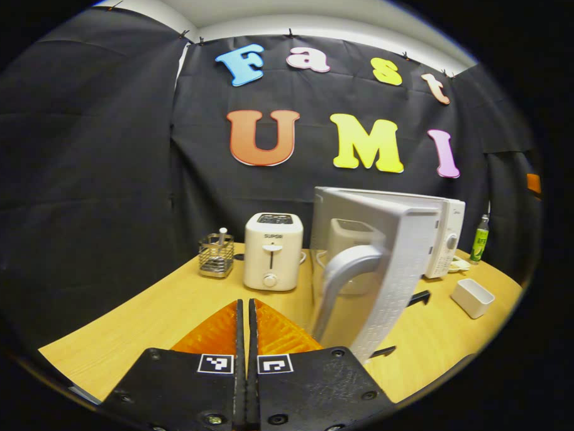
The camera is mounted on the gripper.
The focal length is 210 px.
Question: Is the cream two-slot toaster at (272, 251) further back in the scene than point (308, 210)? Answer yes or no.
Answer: No

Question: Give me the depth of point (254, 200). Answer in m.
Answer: 0.788 m

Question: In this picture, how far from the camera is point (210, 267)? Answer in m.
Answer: 0.431 m

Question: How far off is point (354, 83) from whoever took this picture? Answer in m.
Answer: 0.743 m

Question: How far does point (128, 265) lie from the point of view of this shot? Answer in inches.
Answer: 21.6 in

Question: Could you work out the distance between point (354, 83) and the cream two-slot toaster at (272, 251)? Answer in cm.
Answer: 96.4 cm

